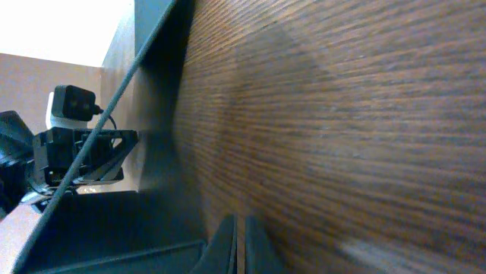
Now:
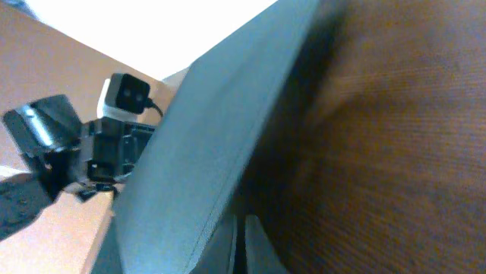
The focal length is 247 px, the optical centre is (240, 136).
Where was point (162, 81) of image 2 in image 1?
[102, 66]
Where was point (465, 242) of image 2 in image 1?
[254, 82]
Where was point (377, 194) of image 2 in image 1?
[215, 77]
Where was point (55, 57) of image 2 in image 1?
out of view
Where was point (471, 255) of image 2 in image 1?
[257, 90]
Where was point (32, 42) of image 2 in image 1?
out of view
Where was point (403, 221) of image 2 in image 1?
[228, 89]
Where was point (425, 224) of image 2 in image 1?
[238, 83]
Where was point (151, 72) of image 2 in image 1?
[87, 60]
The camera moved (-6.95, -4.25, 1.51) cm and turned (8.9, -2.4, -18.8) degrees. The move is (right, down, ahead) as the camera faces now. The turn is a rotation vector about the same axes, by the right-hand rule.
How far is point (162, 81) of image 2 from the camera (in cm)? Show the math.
Match in image 1: (102, 66)
Lens distortion: small
Without the rotation = (102, 66) rotated by (-8.9, 2.4, 18.8) degrees = (142, 70)
Shift in x = 142 − 162 = -20 px
Pixels from centre = 142 − 240 = -98 px
Depth = (focal length × move right − pixels from centre × move ahead) ÷ shift = (247 × (-6.95) − (-98) × 1.51) ÷ (-20) = (-1716.65 − (-147.98)) ÷ (-20) = -1568.67 ÷ (-20) = 78.4 cm
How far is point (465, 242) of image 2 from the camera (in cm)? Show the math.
Match in image 1: (254, 82)
Lens distortion: small
Without the rotation = (254, 82) rotated by (-8.9, 2.4, 18.8) degrees = (274, 129)
Shift in x = 274 − 465 = -191 px
Pixels from centre = 274 − 240 = 34 px
Depth = (focal length × move right − pixels from centre × move ahead) ÷ shift = (247 × (-6.95) − 34 × 1.51) ÷ (-191) = (-1716.65 − 51.34) ÷ (-191) = -1767.99 ÷ (-191) = 9.3 cm
